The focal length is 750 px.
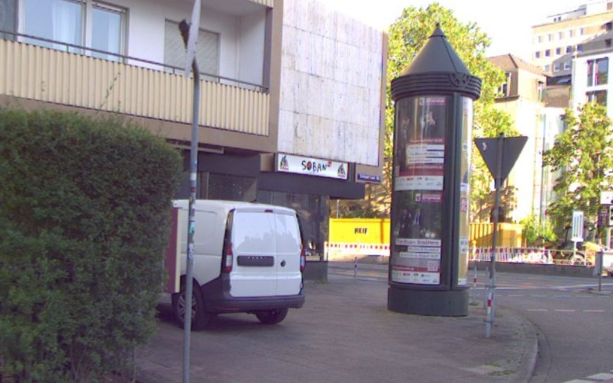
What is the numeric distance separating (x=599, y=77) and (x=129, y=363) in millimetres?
69553

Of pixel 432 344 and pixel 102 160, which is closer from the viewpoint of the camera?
pixel 102 160

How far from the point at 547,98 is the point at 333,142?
5530cm

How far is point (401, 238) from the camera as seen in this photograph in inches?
576

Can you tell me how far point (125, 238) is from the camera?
262 inches

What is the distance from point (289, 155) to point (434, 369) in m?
13.2

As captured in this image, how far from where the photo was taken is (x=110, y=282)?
6.35 metres

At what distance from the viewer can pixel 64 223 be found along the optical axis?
6.34 meters

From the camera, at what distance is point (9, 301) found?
5.84 meters

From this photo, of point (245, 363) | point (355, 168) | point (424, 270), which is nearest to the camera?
point (245, 363)

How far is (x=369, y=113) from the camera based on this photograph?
78.9 ft

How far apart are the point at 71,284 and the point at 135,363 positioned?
105 centimetres

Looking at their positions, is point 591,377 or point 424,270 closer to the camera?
point 591,377

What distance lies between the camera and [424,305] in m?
14.2

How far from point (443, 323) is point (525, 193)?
6096 centimetres

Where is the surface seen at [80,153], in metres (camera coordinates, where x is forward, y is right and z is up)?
(6.09, -1.88, 0.30)

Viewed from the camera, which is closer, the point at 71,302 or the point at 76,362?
the point at 71,302

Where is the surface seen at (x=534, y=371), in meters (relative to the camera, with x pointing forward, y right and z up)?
(9.17, 2.69, -2.08)

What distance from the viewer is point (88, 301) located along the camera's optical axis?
629 cm

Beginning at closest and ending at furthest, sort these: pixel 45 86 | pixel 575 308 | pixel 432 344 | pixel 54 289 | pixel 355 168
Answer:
1. pixel 54 289
2. pixel 432 344
3. pixel 45 86
4. pixel 575 308
5. pixel 355 168

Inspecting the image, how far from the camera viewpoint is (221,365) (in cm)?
797

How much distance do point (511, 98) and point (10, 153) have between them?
6891cm

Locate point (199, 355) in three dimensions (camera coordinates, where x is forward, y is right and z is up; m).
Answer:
(8.34, -1.22, -1.80)
